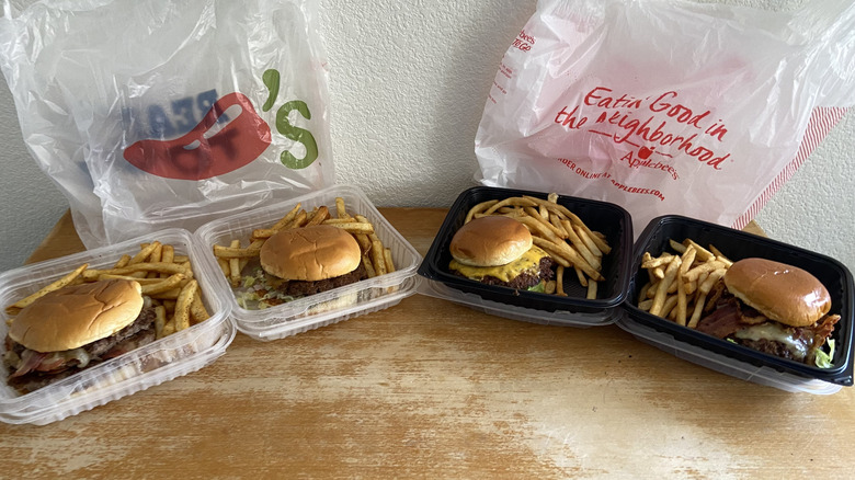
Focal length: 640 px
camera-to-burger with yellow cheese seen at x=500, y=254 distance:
26 inches
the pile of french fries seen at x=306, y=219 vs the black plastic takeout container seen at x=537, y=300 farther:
the pile of french fries
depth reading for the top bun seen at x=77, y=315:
22 inches
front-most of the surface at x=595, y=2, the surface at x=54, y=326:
the surface at x=54, y=326
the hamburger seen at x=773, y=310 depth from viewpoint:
23 inches
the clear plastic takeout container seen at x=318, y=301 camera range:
25 inches
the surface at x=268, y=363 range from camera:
25 inches
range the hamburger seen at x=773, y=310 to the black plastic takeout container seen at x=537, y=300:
9 inches
